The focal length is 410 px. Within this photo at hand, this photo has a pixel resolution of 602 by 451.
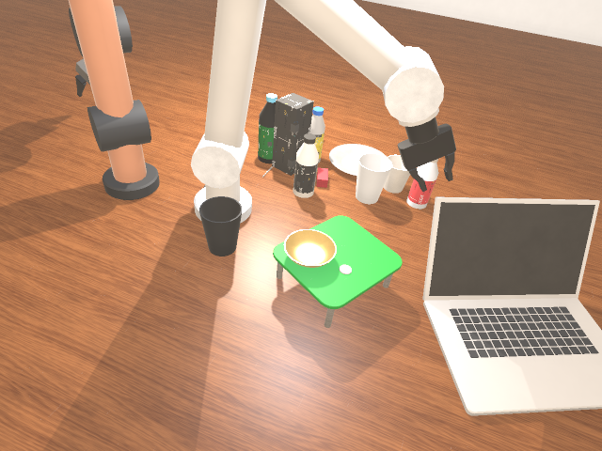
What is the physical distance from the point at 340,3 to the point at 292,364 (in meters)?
0.626

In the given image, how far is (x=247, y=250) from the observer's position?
0.927 m

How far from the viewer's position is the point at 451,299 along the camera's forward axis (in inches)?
33.64

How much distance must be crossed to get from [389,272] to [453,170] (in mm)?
618

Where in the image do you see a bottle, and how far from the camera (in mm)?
(266, 130), 1137 mm

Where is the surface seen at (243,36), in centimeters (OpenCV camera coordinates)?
(-10.2, -33.4, 71.9)

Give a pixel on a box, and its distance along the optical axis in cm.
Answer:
[290, 130], 108.6 cm

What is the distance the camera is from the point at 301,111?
1057 millimetres

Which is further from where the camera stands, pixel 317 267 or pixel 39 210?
pixel 39 210

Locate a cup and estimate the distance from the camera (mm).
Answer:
(372,178), 1037 mm

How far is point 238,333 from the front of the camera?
0.760 metres

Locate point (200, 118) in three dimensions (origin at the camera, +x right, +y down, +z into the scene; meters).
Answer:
(-0.339, -0.361, 1.379)

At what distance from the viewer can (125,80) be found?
88.9cm

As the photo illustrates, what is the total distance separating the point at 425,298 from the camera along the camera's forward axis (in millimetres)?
846

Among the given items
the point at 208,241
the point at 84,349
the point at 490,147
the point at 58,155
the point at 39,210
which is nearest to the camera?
the point at 84,349

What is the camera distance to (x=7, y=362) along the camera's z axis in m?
0.677

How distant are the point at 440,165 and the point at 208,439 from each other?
1.028 metres

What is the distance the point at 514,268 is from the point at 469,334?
18.0 cm

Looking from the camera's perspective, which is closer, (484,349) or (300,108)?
(484,349)

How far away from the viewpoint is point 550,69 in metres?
2.144
